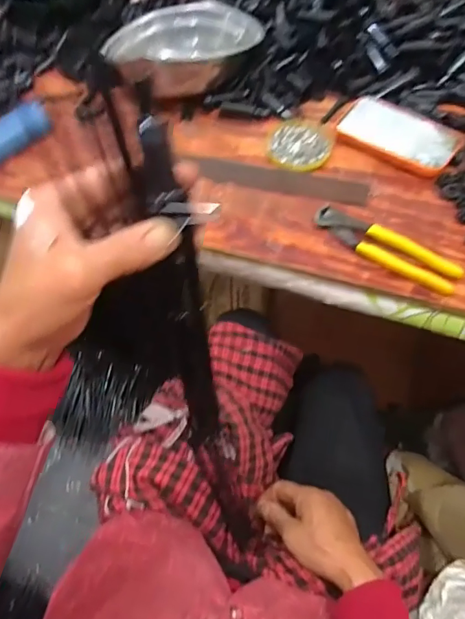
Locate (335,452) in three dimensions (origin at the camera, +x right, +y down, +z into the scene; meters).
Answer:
(0.135, 0.190, 0.607)

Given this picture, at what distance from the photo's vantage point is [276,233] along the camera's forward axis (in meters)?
0.55

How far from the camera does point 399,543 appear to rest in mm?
497

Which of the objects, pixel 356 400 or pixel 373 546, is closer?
pixel 373 546

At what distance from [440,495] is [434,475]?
0.602 ft

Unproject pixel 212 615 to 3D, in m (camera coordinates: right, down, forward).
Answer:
(-0.017, 0.245, 0.356)

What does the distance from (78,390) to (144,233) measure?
37.05 inches

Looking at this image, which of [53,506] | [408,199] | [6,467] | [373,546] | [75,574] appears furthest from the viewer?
[53,506]

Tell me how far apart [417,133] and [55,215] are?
1.703 feet

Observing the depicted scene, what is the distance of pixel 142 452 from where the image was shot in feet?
1.67

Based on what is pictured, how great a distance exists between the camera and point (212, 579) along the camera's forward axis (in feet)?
1.27

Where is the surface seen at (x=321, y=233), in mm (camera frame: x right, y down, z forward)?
(103, -88, 543)

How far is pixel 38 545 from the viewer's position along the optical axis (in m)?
1.03

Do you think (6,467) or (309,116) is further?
(309,116)

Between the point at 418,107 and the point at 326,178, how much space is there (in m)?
0.17

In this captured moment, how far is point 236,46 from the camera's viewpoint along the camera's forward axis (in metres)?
0.63

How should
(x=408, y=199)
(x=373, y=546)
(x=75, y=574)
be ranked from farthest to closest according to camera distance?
(x=408, y=199), (x=373, y=546), (x=75, y=574)

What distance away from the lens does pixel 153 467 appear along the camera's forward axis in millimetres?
484

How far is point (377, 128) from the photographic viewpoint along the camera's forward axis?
615mm

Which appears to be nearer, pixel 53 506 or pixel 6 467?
pixel 6 467

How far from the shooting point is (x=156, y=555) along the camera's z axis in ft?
1.44

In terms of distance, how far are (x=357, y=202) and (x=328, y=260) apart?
9.7 cm

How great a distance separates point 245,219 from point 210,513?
342 millimetres
